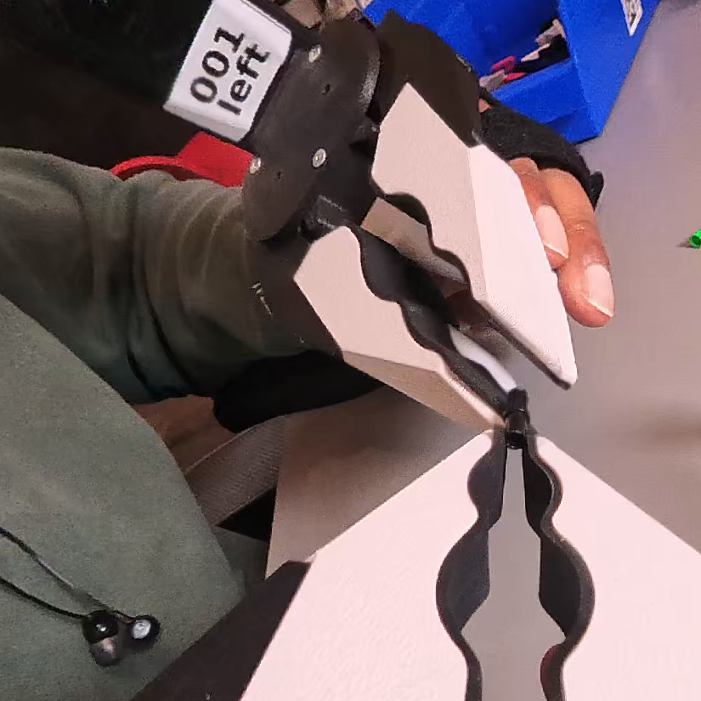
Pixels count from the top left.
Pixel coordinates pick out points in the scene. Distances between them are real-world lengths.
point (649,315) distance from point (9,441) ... 0.267 metres.
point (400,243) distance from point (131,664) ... 0.185 metres.
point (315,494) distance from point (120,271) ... 0.199 metres.
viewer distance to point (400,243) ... 0.242 metres.
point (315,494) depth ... 0.339 metres.
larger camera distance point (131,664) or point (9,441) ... Point (9,441).
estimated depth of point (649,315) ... 0.286 metres.
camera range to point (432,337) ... 0.179 metres.
